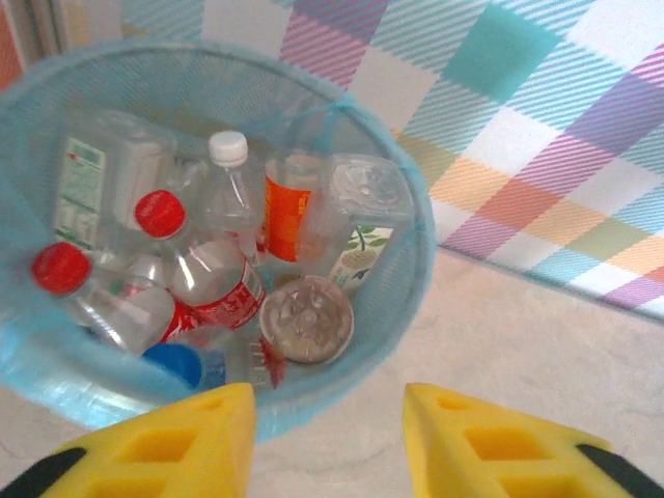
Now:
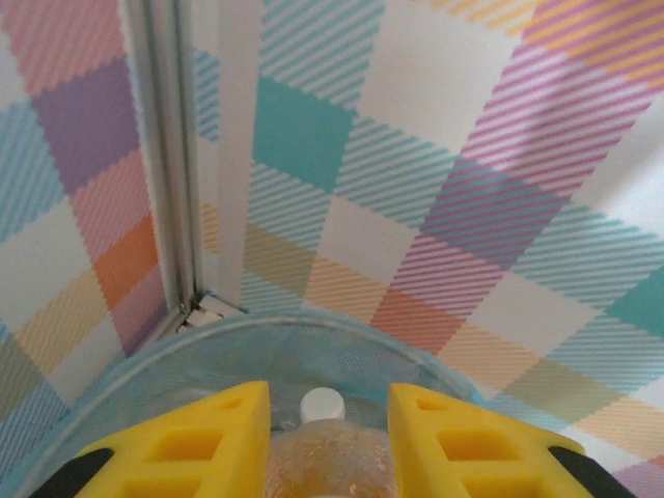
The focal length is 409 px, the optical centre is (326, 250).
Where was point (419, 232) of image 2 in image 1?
[293, 12]
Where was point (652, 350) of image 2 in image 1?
[473, 105]
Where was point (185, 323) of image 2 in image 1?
hidden
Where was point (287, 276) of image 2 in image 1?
hidden
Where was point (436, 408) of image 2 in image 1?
on the gripper
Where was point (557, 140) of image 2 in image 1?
out of view
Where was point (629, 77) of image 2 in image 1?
out of view
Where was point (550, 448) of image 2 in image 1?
on the gripper
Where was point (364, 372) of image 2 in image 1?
[259, 106]
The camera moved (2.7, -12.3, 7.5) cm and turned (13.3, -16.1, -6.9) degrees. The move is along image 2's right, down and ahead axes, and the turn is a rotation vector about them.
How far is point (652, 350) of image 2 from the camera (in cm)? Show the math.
Match in image 1: (473, 105)
Lens distortion: small
With the camera's turn undone = (473, 105) rotated by (-13.3, 16.1, 6.9) degrees = (622, 219)
Shift in y = 219 − 350 = -131 px
Pixels from centre = 219 − 250 = -31 px
Depth = (focal length × move down − pixels from centre × move ahead) / shift = (409 × (-12.3) − (-31) × 7.5) / (-131) = (-5030.7 − (-232.5)) / (-131) = -4798.2 / (-131) = 36.6 cm
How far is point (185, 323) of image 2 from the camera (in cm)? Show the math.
Match in image 1: hidden, so can't triangulate
Depth by eye ≈ 57.7 cm
